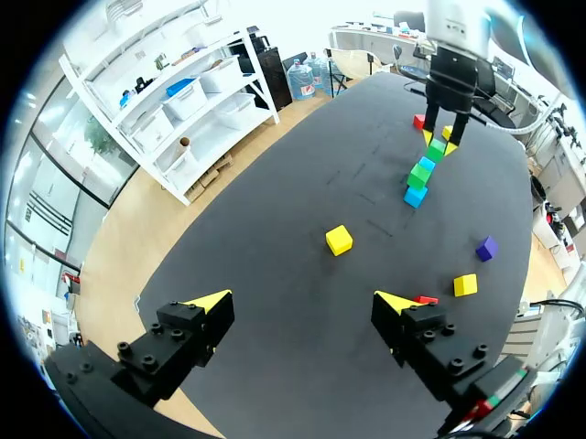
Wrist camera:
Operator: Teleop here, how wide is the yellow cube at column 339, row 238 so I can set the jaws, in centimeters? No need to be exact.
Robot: 3 cm.
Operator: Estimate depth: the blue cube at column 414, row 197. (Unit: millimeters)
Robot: 286 mm.
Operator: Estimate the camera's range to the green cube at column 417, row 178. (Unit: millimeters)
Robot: 264 mm.
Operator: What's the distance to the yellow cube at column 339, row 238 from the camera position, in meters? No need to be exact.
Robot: 0.28 m.
